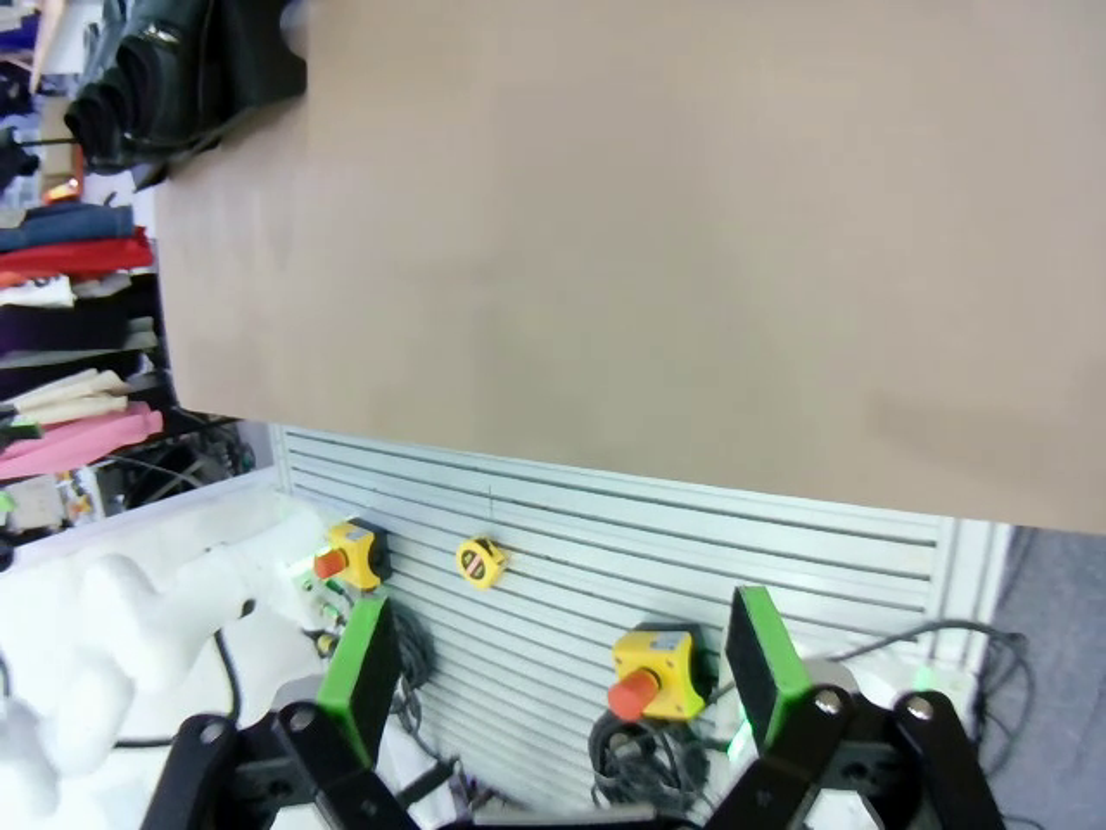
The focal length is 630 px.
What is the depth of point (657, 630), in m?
0.613
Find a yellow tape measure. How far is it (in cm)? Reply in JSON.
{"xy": [481, 561], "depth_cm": 72.9}
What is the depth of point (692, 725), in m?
0.602
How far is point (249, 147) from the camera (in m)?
0.641
